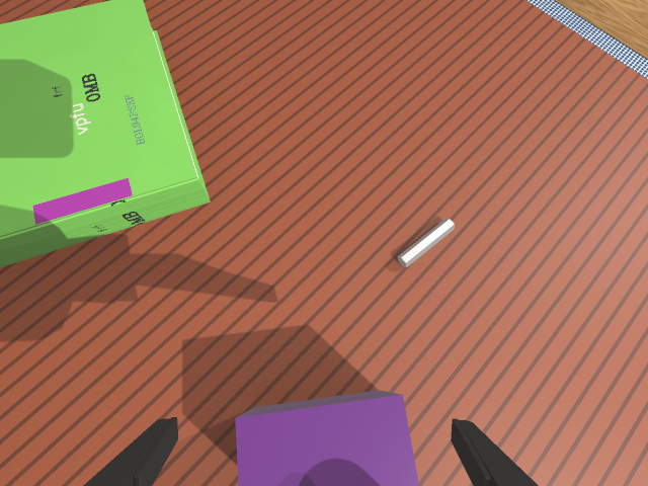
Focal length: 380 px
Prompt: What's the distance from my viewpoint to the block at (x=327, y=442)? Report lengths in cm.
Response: Roughly 12.2 centimetres from the viewpoint.

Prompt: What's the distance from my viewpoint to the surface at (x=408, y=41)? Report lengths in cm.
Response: Roughly 24.1 centimetres from the viewpoint.

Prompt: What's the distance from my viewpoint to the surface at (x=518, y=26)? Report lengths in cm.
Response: Roughly 24.9 centimetres from the viewpoint.

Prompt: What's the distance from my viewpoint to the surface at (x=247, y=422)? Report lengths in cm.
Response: Roughly 12.3 centimetres from the viewpoint.

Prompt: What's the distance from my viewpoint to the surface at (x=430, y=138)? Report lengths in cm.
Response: Roughly 21.7 centimetres from the viewpoint.

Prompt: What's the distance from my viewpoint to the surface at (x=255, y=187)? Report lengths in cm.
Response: Roughly 20.2 centimetres from the viewpoint.

